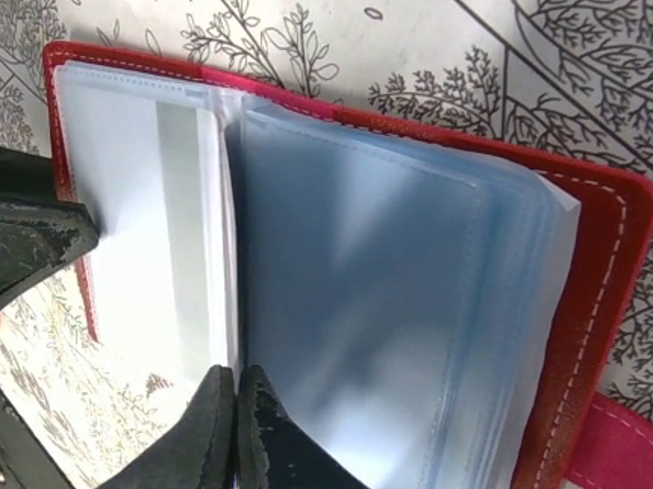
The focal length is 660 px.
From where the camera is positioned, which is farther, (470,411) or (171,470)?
(470,411)

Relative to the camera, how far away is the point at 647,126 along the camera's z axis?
10.5cm

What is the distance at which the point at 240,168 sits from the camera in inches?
6.09

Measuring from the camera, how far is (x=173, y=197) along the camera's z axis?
0.554 feet

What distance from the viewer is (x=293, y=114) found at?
0.469ft

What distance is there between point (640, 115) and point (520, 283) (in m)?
0.03

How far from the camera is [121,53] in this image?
0.568 feet

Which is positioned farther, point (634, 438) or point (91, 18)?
point (91, 18)

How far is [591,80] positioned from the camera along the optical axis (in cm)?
10.7

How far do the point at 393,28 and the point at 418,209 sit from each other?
33 mm

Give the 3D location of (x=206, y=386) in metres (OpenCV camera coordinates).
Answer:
(-0.023, 0.027, 0.121)

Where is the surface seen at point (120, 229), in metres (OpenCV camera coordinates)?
(-0.061, -0.005, 0.188)

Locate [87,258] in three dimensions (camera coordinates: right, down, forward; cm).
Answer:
(-7.8, 0.4, 20.6)

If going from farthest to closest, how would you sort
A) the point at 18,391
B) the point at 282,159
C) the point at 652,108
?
the point at 18,391 → the point at 282,159 → the point at 652,108

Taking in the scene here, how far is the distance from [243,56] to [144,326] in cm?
9.3

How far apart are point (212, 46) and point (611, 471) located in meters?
0.12

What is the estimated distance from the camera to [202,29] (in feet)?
0.50

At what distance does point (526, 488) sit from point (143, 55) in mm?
136

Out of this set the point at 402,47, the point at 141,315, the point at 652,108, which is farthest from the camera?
the point at 141,315

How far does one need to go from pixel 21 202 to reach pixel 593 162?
13.8 centimetres

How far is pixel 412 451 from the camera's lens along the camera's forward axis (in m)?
0.15

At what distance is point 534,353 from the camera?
12.0 centimetres

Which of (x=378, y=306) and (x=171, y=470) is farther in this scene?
(x=378, y=306)
